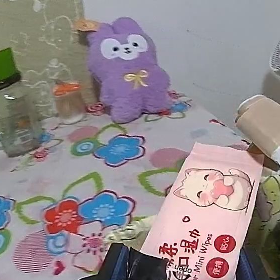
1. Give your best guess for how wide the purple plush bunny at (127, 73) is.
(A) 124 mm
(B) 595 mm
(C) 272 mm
A
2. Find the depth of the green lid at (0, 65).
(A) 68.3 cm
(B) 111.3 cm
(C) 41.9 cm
C
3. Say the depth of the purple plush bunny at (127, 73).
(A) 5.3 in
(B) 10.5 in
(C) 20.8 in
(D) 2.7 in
C
